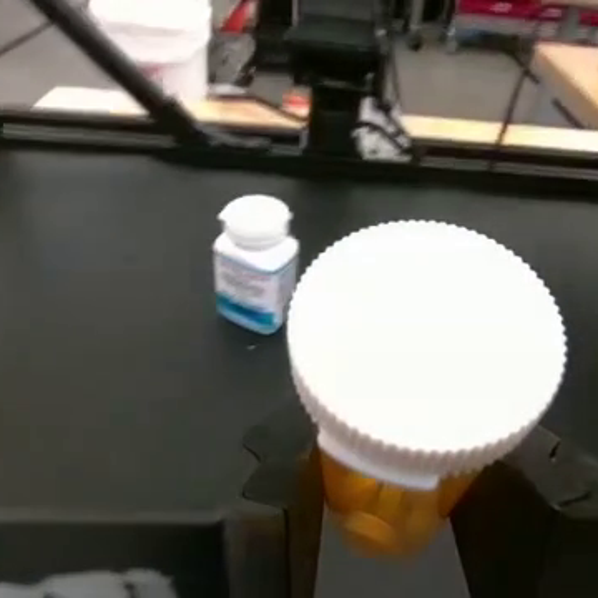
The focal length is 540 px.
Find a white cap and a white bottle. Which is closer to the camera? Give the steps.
White cap: pixel (427, 333), depth ≈ 5.3 cm
White bottle: pixel (258, 249), depth ≈ 33.7 cm
Compare the depths: 5.3 < 33.7
Closer: white cap
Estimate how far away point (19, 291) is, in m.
0.384
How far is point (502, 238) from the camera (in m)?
0.493
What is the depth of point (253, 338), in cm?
36.8
